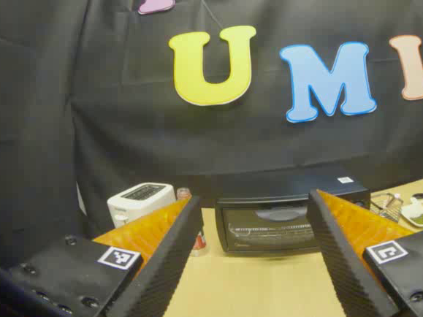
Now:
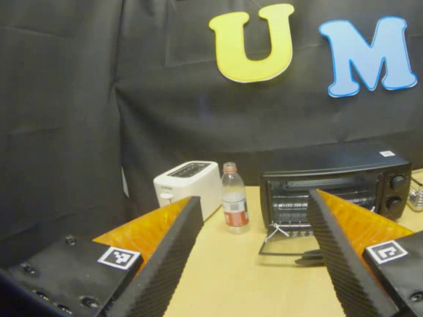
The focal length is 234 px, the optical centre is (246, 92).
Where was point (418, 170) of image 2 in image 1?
[377, 193]
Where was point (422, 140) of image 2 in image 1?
[381, 164]
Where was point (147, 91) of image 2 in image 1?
[103, 108]
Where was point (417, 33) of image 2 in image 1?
[379, 59]
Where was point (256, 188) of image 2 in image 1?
[212, 213]
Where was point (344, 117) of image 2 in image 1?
[302, 141]
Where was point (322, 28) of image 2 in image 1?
[283, 52]
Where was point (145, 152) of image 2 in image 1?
[99, 171]
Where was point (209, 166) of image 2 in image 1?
[164, 188]
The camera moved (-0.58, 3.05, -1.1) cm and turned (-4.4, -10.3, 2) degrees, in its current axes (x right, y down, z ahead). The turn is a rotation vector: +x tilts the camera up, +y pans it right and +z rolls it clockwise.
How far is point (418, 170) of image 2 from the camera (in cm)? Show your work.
Match in image 1: (377, 193)
Lens distortion: too large to triangulate
Depth ≈ 69.3 cm
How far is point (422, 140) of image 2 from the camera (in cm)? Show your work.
Match in image 1: (381, 164)
Lens distortion: too large to triangulate
Depth ≈ 71.6 cm
